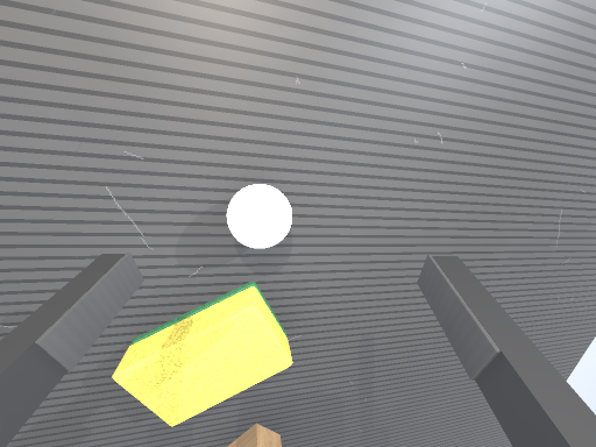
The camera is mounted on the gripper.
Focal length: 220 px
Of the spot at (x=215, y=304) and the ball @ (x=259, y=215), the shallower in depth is the ball @ (x=259, y=215).
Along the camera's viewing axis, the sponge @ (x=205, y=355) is 5.9in out.
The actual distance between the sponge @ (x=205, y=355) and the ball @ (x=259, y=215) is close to 4.2in.
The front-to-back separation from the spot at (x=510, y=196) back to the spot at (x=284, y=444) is 2.0in.
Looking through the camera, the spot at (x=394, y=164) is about 6.6in away.
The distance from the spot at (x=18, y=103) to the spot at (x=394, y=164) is 8.7in.
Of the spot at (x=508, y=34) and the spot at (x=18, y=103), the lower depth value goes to the spot at (x=18, y=103).
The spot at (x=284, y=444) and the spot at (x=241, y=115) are 13.3in apart.
